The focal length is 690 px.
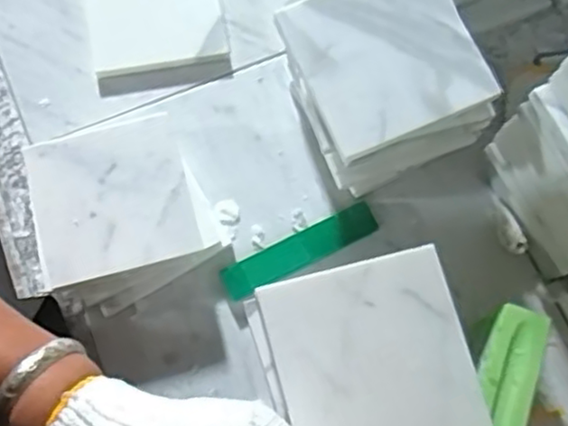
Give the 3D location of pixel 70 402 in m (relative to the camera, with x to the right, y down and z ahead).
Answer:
(-0.094, 0.084, 0.298)

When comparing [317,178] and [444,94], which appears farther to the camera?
[317,178]

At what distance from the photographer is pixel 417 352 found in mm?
367

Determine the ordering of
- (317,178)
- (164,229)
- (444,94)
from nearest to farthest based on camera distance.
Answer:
1. (444,94)
2. (164,229)
3. (317,178)

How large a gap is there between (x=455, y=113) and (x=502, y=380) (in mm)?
159

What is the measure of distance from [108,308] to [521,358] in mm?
267

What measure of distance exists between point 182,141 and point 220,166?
0.034 meters

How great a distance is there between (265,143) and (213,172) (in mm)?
46

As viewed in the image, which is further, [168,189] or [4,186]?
[4,186]

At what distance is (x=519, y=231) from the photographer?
0.490 m

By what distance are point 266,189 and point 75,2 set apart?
0.215 meters

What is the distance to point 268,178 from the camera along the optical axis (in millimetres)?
512

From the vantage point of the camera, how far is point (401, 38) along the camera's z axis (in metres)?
0.420

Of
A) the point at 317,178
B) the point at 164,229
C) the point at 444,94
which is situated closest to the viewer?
the point at 444,94

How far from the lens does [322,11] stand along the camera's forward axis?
41.9 centimetres

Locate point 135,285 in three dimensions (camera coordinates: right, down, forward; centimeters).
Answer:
(-10.2, 5.0, 47.0)

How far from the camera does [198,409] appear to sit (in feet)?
0.967

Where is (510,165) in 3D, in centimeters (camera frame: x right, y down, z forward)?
(15.2, -3.2, 47.9)

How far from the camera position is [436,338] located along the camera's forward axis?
37.1 cm

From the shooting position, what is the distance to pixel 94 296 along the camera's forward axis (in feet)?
1.512

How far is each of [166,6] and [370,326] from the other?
0.993ft

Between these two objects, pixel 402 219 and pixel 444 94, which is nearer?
pixel 444 94

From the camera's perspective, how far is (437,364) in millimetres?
367
